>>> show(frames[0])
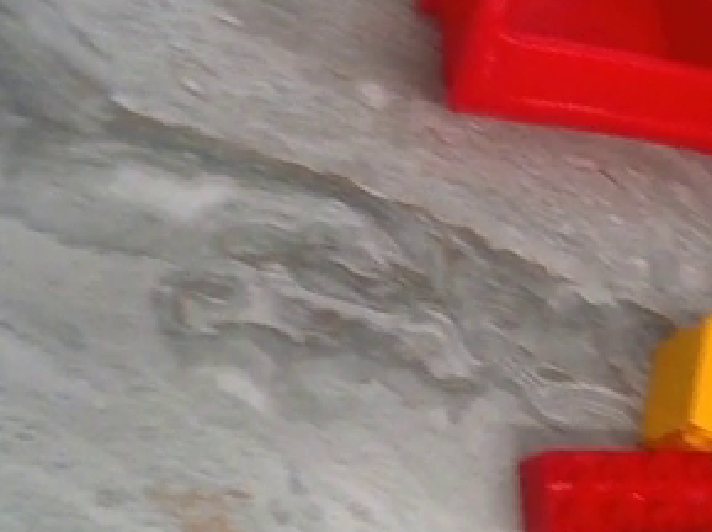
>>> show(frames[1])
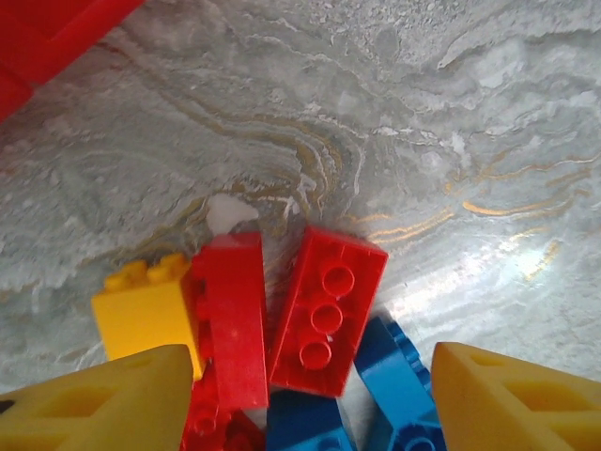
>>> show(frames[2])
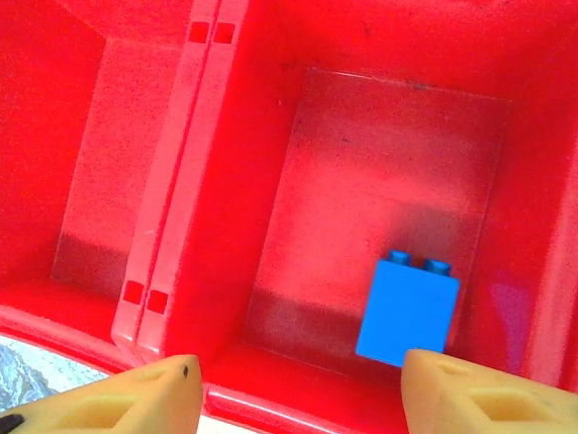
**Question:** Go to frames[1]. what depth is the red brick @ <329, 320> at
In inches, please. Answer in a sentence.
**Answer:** Its depth is about 6 in.

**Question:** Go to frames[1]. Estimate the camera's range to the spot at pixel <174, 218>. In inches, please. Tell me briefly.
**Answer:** Roughly 6 in from the viewpoint.

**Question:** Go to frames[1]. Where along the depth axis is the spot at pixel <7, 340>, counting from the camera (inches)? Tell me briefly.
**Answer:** Somewhere near 6 in.

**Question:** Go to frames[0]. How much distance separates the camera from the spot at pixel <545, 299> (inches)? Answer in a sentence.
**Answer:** I'd estimate 13 in.

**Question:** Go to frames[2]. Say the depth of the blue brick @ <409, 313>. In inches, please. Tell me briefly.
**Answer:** Estimated at 6 in.

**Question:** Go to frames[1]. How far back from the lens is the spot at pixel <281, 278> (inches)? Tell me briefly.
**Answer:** Approximately 7 in.

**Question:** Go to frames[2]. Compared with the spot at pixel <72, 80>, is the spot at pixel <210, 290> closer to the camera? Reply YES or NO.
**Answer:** YES.

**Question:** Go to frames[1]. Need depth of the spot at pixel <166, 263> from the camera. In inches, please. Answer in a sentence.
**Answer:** The spot at pixel <166, 263> sits about 5 in away.

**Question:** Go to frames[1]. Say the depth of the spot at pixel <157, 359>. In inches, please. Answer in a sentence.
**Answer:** It's about 3 in away.

